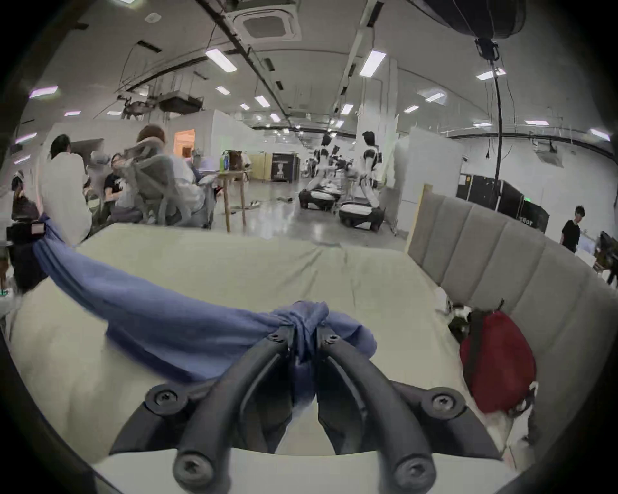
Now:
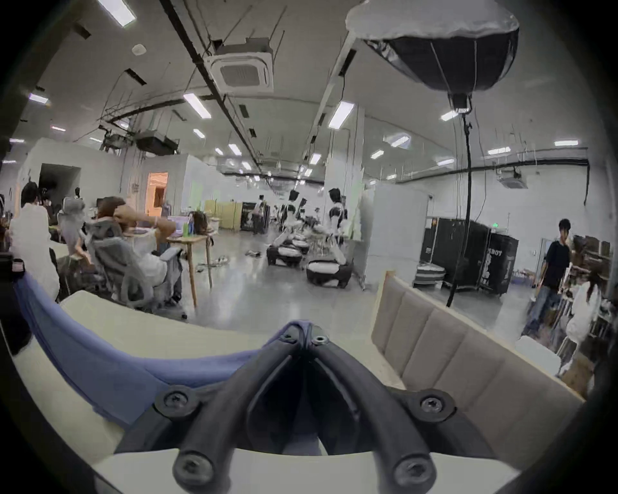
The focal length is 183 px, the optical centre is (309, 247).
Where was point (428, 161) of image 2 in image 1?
[464, 121]
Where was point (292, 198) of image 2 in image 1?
[324, 143]
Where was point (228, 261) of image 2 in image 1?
[260, 205]
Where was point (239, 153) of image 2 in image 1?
[267, 105]
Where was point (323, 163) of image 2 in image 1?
[354, 113]
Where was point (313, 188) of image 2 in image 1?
[345, 141]
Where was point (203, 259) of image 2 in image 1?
[236, 202]
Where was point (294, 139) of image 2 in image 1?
[323, 90]
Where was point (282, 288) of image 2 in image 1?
[315, 228]
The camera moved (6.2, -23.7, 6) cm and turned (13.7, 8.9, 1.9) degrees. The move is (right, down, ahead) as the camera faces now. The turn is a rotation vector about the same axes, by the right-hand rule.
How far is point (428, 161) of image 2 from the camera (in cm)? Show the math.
In image 1: (464, 121)
Lens distortion: too large to triangulate
Estimated depth: about 593.5 cm
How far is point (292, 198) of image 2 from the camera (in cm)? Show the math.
In image 1: (324, 143)
Lens distortion: too large to triangulate
Estimated depth: about 360.8 cm
